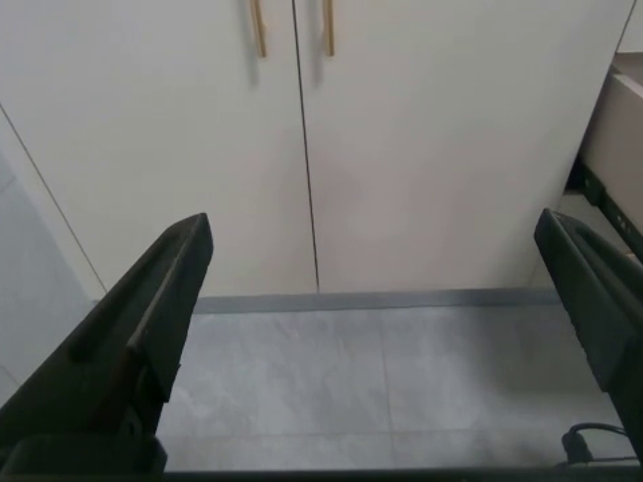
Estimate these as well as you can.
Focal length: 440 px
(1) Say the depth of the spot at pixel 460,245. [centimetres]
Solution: 75.8 centimetres
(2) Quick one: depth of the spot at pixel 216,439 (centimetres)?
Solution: 77.3 centimetres
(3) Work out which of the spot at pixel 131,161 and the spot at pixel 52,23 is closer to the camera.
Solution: the spot at pixel 52,23
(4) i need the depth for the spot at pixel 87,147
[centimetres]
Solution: 61.7 centimetres
